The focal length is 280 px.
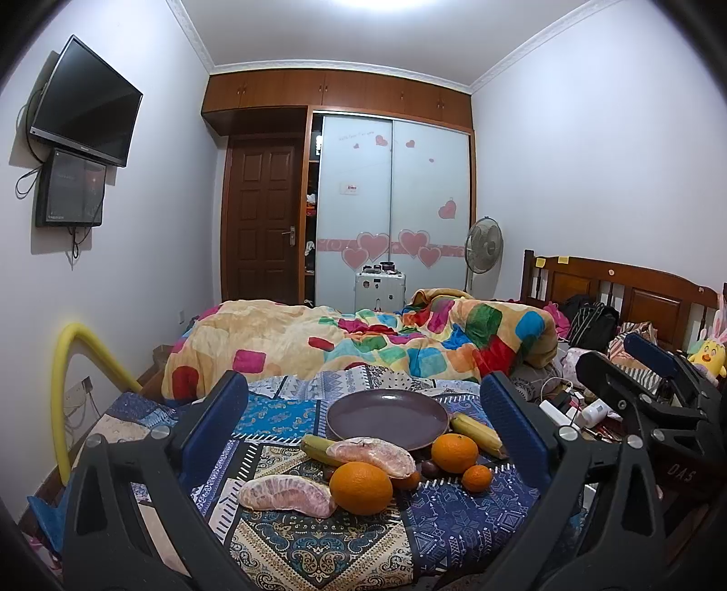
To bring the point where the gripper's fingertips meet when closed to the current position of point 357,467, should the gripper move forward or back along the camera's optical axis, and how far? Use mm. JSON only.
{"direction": "forward", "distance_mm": 117}

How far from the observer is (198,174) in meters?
2.097

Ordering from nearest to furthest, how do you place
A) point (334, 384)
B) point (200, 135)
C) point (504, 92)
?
point (334, 384), point (504, 92), point (200, 135)

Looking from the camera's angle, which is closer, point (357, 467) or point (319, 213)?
point (357, 467)

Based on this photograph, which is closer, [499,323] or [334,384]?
[334,384]

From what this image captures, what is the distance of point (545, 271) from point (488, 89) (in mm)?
1782

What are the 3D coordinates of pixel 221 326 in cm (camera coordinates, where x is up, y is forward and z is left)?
(-10.9, 82.5, 46.6)

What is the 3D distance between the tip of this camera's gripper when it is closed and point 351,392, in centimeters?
53.3

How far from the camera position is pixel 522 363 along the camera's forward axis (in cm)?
83.6

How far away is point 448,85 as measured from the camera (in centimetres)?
210.9

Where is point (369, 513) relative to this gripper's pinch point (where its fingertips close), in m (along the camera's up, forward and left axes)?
(-0.193, 0.092, -0.005)

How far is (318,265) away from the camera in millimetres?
2299

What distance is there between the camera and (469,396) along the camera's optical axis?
0.498 meters

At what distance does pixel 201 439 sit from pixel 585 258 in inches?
68.53

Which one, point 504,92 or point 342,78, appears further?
point 342,78

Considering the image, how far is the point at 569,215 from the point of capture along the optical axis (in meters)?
1.307

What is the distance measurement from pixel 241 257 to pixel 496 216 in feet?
8.200

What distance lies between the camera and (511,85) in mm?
1567

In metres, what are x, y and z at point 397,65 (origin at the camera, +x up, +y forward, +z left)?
(2.107, 1.939, -0.307)

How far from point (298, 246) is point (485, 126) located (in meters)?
2.011

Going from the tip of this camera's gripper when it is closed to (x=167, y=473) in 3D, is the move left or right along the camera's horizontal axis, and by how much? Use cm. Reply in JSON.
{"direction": "left", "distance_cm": 5.0}

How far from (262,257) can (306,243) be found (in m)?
0.739

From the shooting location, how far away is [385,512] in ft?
0.787

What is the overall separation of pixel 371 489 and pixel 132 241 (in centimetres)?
176.1

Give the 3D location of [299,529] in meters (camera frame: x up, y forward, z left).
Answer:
(-0.244, 0.206, 0.068)

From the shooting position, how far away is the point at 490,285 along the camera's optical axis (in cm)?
221.8

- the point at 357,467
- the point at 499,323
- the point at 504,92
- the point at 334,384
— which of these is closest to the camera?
the point at 357,467
